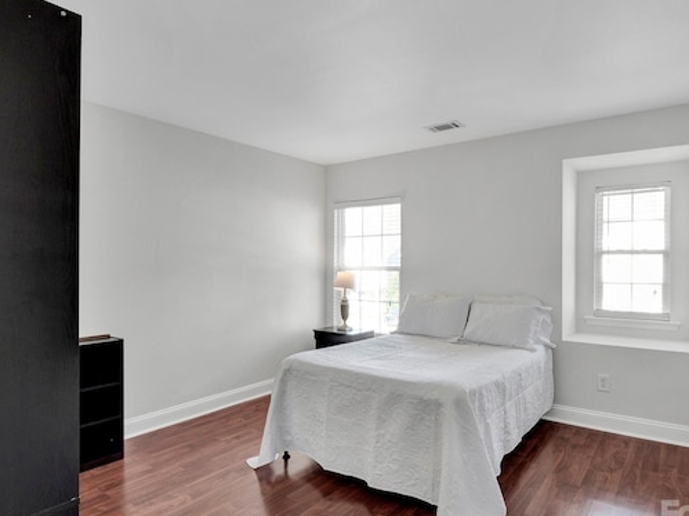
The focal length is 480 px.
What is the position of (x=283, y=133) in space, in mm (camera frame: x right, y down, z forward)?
(-542, -1120, 4265)

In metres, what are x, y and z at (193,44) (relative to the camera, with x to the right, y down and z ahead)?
(-0.81, -1.16, 2.59)

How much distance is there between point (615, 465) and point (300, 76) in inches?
127

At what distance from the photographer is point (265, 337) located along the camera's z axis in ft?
16.1

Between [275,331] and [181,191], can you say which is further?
[275,331]

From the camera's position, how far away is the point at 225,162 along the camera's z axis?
4482 mm

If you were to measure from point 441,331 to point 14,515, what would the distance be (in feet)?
11.7

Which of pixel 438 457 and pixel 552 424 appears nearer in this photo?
pixel 438 457

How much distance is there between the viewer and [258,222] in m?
4.81

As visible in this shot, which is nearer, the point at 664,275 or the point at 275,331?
the point at 664,275

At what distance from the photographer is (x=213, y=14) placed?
7.43 ft

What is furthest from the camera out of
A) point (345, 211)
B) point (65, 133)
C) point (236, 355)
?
point (345, 211)

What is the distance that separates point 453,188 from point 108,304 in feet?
10.3

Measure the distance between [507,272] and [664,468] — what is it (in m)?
1.83

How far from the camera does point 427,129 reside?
4.08 m

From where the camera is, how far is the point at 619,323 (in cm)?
407

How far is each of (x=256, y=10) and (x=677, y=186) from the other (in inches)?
142

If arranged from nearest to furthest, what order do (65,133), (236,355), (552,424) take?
(65,133), (552,424), (236,355)

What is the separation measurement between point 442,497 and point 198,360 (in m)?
2.62

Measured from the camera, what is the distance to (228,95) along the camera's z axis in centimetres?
335

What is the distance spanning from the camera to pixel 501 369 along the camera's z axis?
3042 millimetres

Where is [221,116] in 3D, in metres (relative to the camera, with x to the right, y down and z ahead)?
(-0.98, -1.13, 3.82)

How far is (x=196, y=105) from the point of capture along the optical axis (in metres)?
3.56
